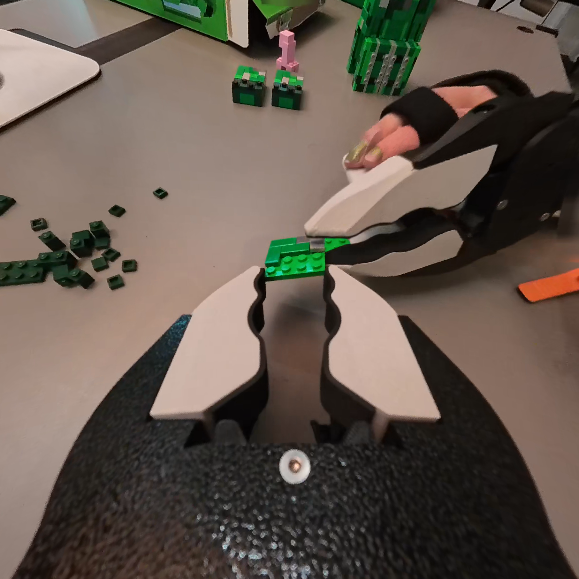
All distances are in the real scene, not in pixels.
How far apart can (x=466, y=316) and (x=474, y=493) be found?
0.165 meters

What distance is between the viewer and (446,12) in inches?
21.07

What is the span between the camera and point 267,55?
0.348 metres

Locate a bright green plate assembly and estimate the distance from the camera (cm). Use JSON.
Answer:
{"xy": [295, 260], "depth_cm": 13.9}

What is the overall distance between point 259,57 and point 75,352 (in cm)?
40.9

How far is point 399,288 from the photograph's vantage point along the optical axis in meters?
0.190

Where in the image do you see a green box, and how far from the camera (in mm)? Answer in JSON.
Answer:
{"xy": [171, 1], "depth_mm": 341}

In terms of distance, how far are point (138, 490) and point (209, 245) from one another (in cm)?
16.2

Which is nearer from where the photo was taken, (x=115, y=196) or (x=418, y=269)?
(x=418, y=269)

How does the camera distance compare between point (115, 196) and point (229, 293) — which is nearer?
point (229, 293)

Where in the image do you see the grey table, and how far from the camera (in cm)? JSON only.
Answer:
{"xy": [184, 153], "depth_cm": 23.6}

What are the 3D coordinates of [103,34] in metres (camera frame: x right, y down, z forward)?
(-0.236, -0.325, 0.327)

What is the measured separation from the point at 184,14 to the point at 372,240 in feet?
1.424

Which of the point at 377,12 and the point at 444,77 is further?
the point at 444,77

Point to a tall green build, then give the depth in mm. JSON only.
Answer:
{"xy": [386, 47], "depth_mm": 289}

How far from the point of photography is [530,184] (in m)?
0.134

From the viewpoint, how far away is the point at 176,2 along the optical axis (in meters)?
0.339

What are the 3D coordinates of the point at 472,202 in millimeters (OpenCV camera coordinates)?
(109, -52, 150)

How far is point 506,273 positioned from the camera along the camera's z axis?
0.681 feet

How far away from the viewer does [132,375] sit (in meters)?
0.072

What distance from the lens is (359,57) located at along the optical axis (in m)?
0.331

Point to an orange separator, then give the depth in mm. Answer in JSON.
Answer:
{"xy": [556, 285], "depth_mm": 199}
